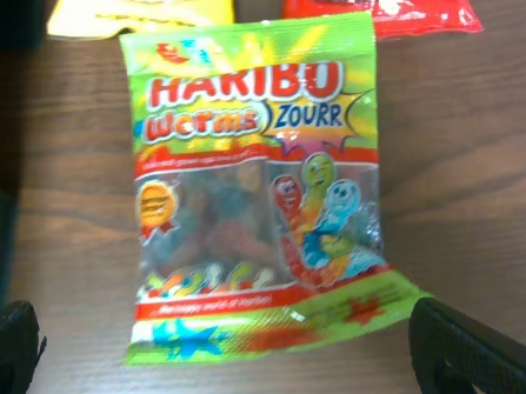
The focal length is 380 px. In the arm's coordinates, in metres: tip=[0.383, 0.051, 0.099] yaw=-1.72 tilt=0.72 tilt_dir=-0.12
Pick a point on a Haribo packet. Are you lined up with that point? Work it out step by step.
Haribo packet: at (270, 279)
Where the gripper would land if lowered straight down: (222, 318)
Error right in the picture ≈ 0.023 m
Error up in the picture ≈ 0.018 m
Picture right, in the arm's axes = (cos(yaw), sin(yaw)) = (cos(-1.72), sin(-1.72)) = (-0.149, -0.989)
Picture up, in the arm's axes = (-sin(yaw), cos(yaw)) = (0.989, -0.149)
Move = error right × picture right + error up × picture up = 0.023 × (-0.149, -0.989) + 0.018 × (0.989, -0.149) = (0.014, -0.025) m
Goal = tip + move = (0.383, 0.051) + (0.014, -0.025) = (0.397, 0.026) m
Length of the move = √(0.014² + (-0.025)²) = 0.029 m
Lined up (within 0.02 m)? 0.029 ≥ 0.02, so no
